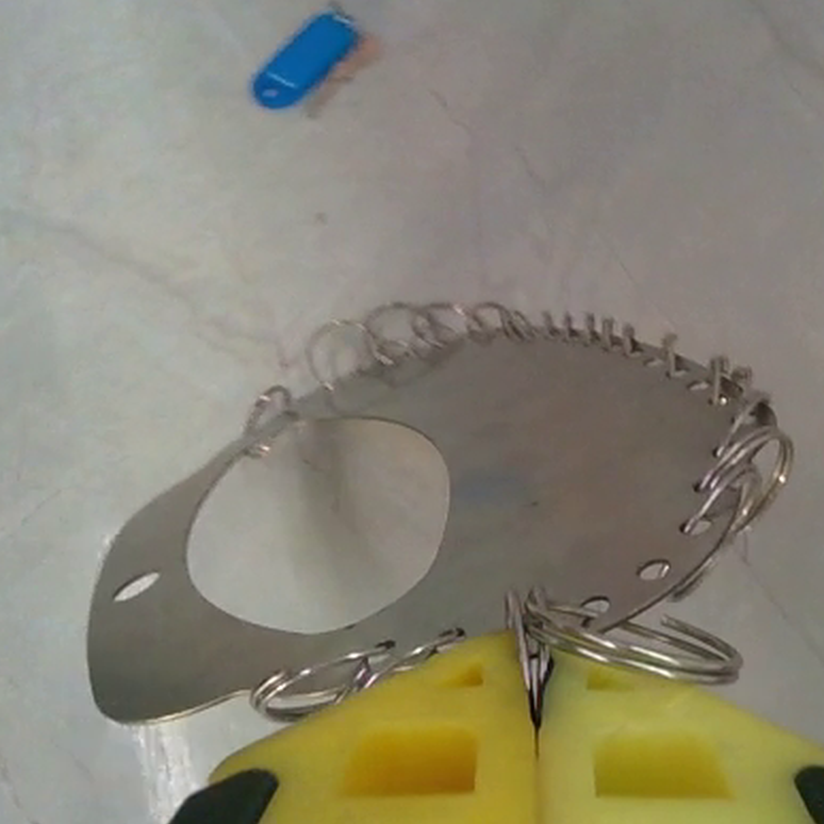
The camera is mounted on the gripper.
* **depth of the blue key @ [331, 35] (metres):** 0.310
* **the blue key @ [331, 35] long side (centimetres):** 4.7
